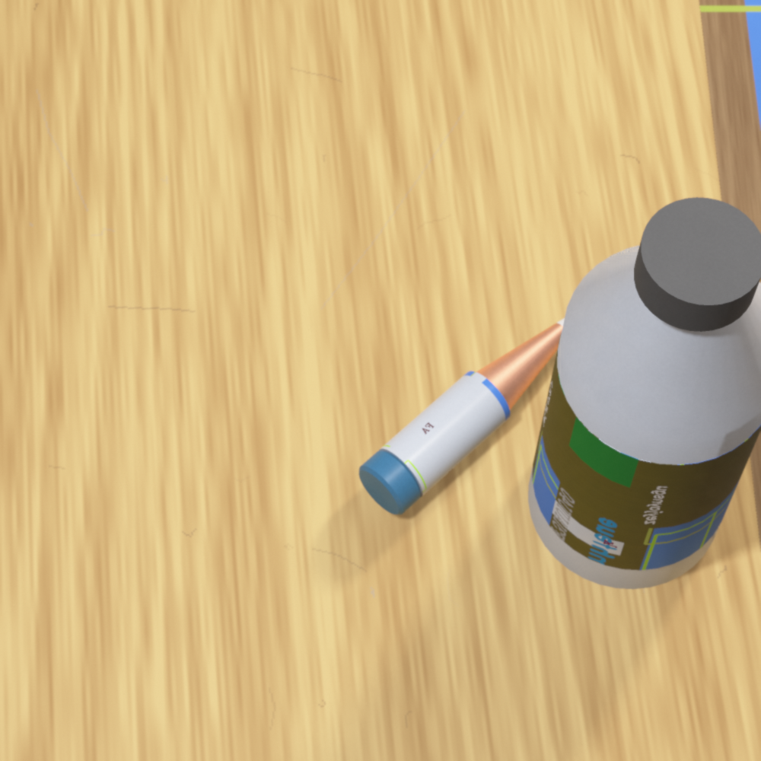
Measured in 3D, the distance from the bottle seen at [653, 399] to the marker seen at [454, 425] is 10.9 centimeters.
The spot at pixel [574, 541] sits 60.5 centimeters from the camera.
The image puts the bottle seen at [653, 399] at a depth of 52.5 centimeters.
distance from the spot at pixel [600, 491] to the spot at pixel [210, 133] is roughly 20.0 centimeters
The direct distance between the spot at pixel [684, 386] and the spot at pixel [756, 249] works out to 4.0 centimeters.
The estimated depth of the spot at pixel [210, 133] from the camera is 69.0 centimeters.
Between the marker seen at [454, 425] and the spot at pixel [684, 386], the one closer to the camera is the spot at pixel [684, 386].
Ranking the spot at pixel [756, 249] and the spot at pixel [273, 513] by depth, the farther comes out as the spot at pixel [273, 513].
